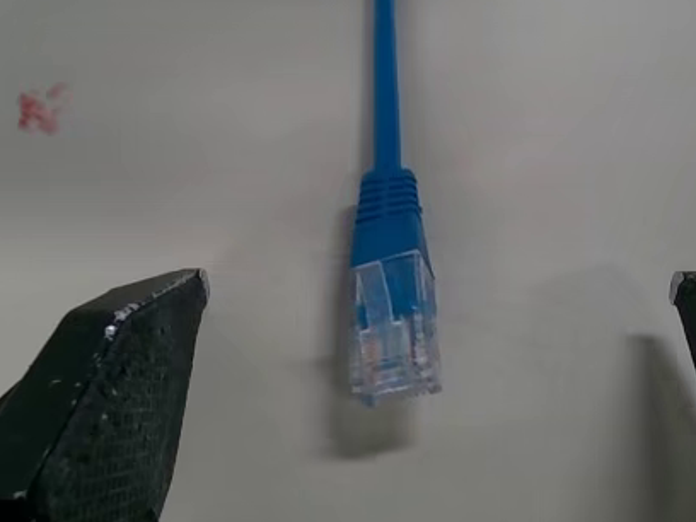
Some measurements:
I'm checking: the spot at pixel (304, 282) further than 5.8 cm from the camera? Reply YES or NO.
YES

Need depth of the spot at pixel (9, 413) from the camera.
6.4 cm

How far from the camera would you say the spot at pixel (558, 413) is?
10.1 cm

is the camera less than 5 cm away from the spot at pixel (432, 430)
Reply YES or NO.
NO

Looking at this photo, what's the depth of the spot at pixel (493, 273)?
11.2 cm

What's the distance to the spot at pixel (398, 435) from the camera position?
9.8 cm

